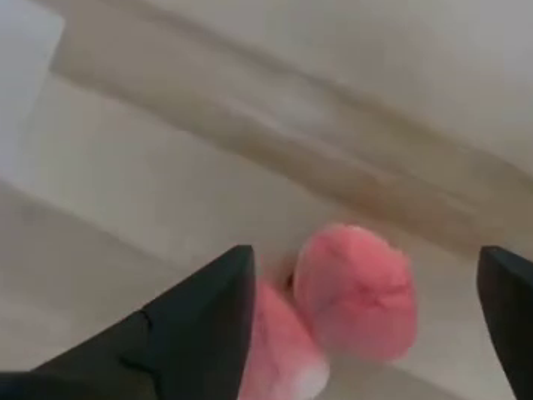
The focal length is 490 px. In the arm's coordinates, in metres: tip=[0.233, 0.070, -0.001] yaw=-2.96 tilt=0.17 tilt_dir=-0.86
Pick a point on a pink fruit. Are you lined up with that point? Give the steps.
Pink fruit: pixel (344, 307)
Where the gripper would land: (380, 265)
Gap right in the image ≈ -0.008 m
Gap up in the image ≈ -0.010 m
Image right, in the arm's axes = (cos(yaw), sin(yaw)) = (cos(-2.96), sin(-2.96)) = (-0.984, -0.181)
Image up, in the arm's axes = (-sin(yaw), cos(yaw)) = (0.181, -0.984)
Move = gap right × image right + gap up × image up = -0.008 × (-0.984, -0.181) + (-0.010) × (0.181, -0.984) = (0.006, 0.011) m
New position = tip + move = (0.233, 0.070) + (0.006, 0.011) = (0.239, 0.081) m
Length of the move = √(0.006² + 0.011²) = 0.013 m
Lined up (within 0.02 m)? 0.013 < 0.02, so yes
